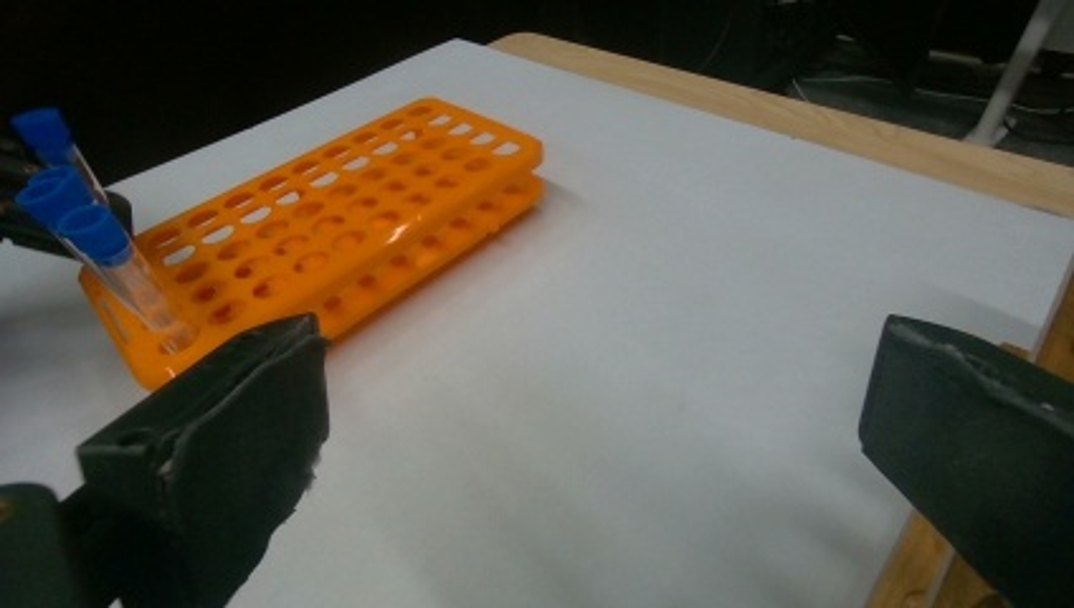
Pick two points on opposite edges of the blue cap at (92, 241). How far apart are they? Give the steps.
True size ≈ 1.7 cm
Edge pixels: (82, 253), (113, 219)
Size in pixels = √((113 - 82)² + (253 - 219)²) = 46 px
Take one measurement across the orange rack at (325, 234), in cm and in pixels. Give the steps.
True size ≈ 24.2 cm
Edge pixels: (117, 346), (534, 137)
Size in pixels = √((534 - 117)² + (346 - 137)²) = 466 px
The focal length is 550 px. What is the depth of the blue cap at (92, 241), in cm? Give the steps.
Distance = focal length × true size / size in pixels = 550 × 1.7 / 46 = 20.3 cm
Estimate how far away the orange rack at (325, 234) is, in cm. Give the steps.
Distance = focal length × true size / size in pixels = 550 × 24.2 / 466 = 28.6 cm
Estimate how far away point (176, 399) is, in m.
0.061
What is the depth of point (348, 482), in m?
0.240
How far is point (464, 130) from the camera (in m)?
0.366
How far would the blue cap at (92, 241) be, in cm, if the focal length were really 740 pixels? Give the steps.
Distance = focal length × true size / size in pixels = 740 × 1.7 / 46 = 27.3 cm
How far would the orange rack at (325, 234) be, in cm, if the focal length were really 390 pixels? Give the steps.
Distance = focal length × true size / size in pixels = 390 × 24.2 / 466 = 20.3 cm
